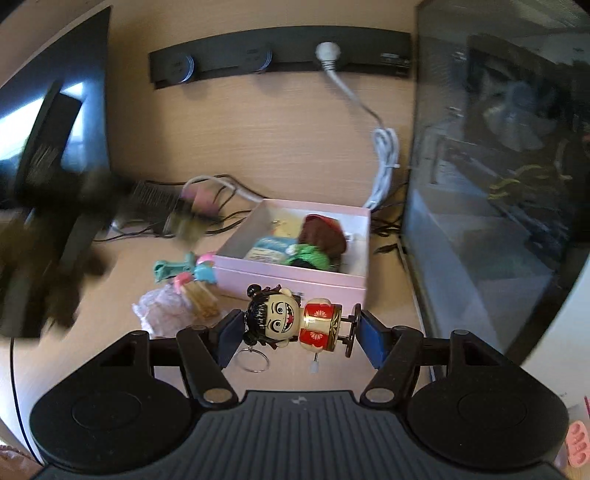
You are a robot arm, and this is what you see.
**What's the distance from my viewpoint to the spot at x=484, y=153?**
187 millimetres.

**What's the distance from my viewpoint to the spot at x=146, y=301?**
308 millimetres.

**What's the distance from my viewpoint to the spot at x=209, y=77?**
430 millimetres.

**What's the distance from my viewpoint to the spot at x=388, y=195?**
490 millimetres.

